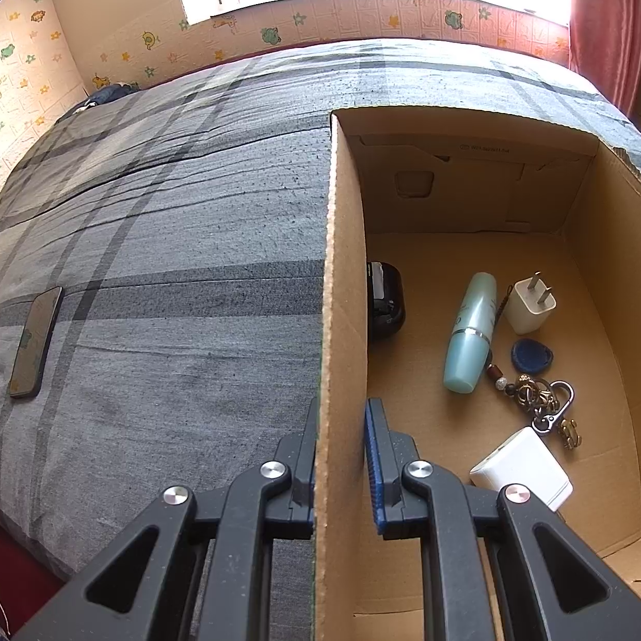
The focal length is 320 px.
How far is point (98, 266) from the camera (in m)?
0.294
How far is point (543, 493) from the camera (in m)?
0.127
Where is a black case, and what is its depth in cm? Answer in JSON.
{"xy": [384, 301], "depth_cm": 19.2}
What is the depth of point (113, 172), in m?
0.424
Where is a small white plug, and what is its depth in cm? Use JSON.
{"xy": [531, 302], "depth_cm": 18.3}
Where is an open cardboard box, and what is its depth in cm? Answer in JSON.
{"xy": [342, 290], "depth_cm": 10.9}
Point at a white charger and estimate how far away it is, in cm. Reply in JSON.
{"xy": [521, 468], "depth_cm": 13.7}
